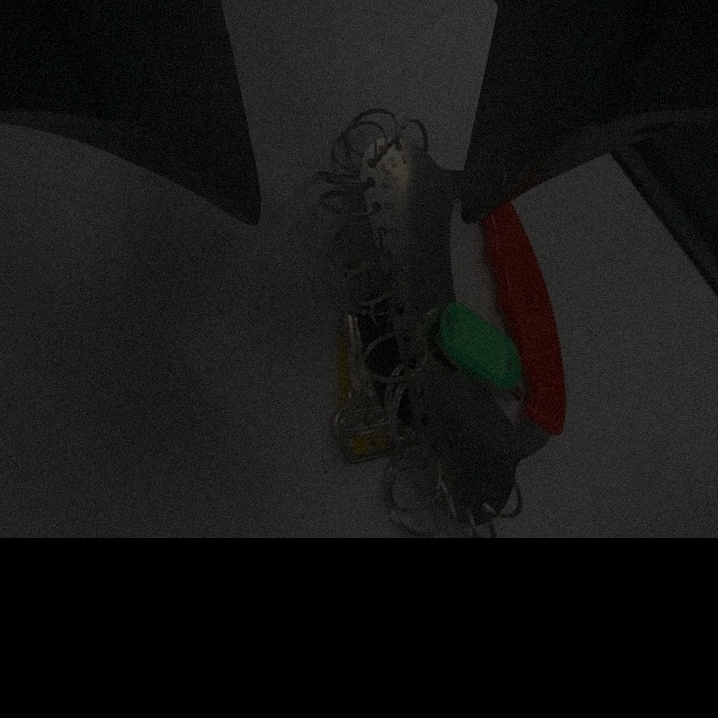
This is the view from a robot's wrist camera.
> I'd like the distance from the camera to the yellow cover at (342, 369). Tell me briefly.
16.1cm from the camera.
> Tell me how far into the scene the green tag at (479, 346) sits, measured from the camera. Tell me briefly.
17.0cm or so.
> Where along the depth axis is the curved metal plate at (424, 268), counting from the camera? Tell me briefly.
Roughly 17.4cm.
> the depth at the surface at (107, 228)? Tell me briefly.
About 14.3cm from the camera.
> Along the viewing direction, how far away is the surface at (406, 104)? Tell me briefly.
Its depth is about 20.3cm.
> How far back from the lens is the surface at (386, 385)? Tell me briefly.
15.6cm.
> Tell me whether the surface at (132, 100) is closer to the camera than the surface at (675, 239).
Yes.
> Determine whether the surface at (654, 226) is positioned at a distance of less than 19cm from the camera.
No.
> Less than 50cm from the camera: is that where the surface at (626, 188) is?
Yes.
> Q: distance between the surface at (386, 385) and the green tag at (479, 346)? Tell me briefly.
Somewhere around 4.1cm.
